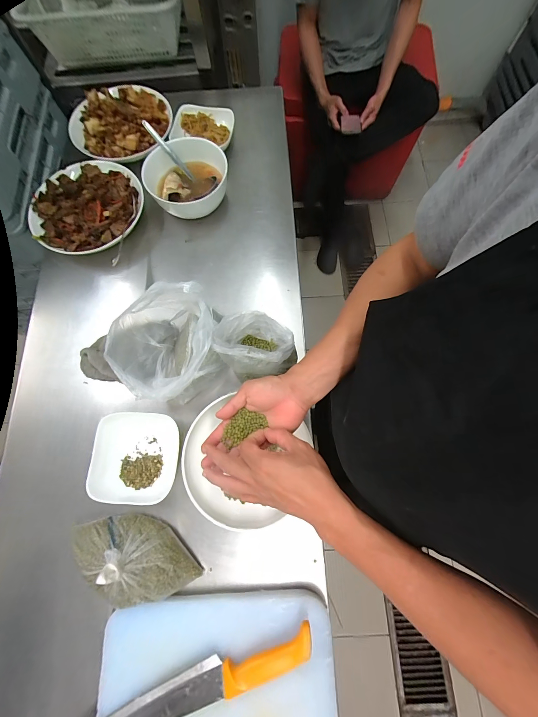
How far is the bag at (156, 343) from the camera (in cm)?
52.1
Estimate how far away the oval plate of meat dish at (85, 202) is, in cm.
64.1
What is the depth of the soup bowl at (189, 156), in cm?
64.4
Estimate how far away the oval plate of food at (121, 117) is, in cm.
68.2
